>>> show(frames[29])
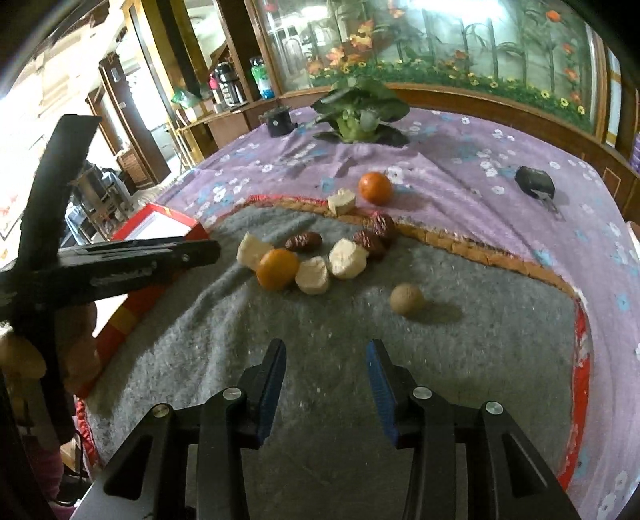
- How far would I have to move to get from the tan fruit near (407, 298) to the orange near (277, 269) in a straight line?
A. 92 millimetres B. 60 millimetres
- A
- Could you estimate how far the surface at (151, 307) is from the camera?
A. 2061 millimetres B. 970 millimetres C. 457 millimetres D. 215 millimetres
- D
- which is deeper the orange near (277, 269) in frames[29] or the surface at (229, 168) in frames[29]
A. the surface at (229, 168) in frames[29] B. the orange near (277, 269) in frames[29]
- A
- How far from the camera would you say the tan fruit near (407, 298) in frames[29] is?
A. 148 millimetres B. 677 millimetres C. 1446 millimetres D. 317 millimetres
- A
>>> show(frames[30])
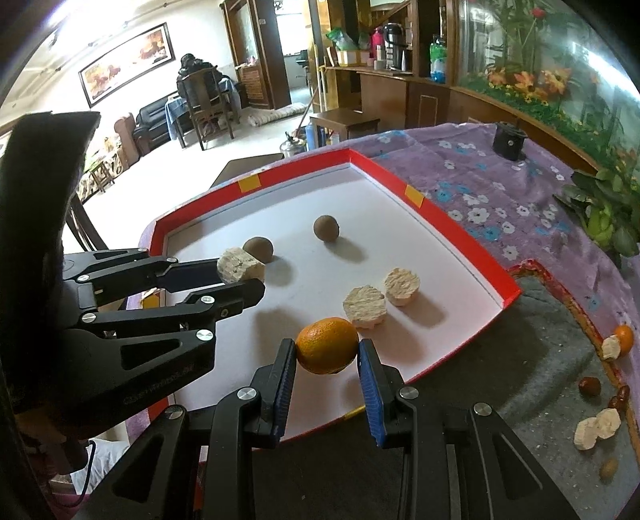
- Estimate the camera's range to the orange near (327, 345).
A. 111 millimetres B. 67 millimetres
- A
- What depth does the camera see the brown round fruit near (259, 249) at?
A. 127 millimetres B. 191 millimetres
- B
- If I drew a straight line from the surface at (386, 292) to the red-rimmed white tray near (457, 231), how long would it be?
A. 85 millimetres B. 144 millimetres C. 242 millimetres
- A
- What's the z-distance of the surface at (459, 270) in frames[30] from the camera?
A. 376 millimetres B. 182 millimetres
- B
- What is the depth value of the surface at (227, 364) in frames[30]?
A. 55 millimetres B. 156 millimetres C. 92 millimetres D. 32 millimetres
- B
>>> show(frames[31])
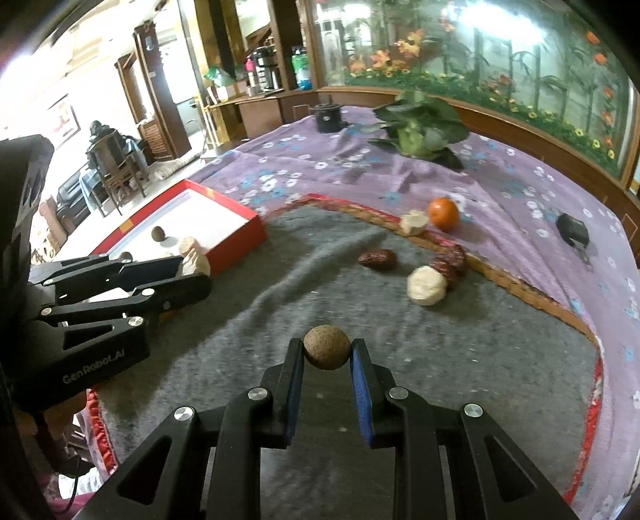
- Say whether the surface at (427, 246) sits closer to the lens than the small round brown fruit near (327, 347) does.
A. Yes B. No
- B
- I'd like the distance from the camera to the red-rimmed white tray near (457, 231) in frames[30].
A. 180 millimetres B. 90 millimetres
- A
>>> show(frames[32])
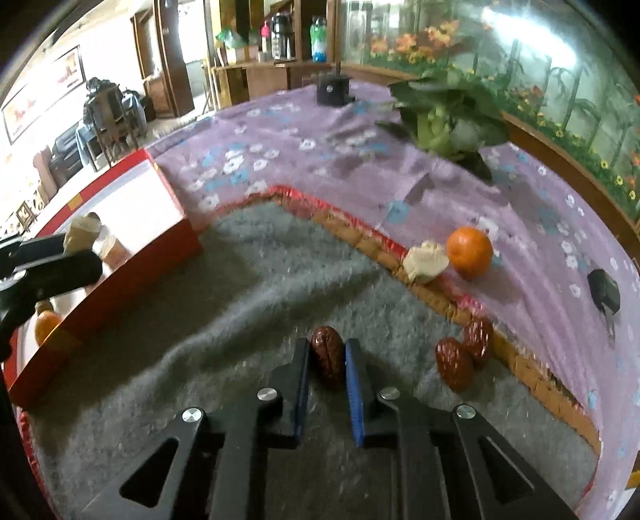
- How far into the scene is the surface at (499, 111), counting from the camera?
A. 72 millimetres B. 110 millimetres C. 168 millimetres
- C
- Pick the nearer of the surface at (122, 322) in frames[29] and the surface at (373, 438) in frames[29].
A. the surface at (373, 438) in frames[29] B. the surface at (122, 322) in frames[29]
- A
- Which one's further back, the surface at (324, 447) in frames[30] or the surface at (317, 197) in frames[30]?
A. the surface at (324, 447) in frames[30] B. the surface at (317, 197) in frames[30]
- B
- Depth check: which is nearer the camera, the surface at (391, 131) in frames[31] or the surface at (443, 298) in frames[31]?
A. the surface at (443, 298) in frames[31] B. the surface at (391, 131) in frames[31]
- A
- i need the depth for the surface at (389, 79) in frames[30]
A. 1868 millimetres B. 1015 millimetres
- B
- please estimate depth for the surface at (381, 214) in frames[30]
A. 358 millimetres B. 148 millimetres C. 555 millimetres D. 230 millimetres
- D
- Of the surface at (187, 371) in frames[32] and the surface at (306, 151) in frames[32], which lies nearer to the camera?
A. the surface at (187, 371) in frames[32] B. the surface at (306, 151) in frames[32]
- A
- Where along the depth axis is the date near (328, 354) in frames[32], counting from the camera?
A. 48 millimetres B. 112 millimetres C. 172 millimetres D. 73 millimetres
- B
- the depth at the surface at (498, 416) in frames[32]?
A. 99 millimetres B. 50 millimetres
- A
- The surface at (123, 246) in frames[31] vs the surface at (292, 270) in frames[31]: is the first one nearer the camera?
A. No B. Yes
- A
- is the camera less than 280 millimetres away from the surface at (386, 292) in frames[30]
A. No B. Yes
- B
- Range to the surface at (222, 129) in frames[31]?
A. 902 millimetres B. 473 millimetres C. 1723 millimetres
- C
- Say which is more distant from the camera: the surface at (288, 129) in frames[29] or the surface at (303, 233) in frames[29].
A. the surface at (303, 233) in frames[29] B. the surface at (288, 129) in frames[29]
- B
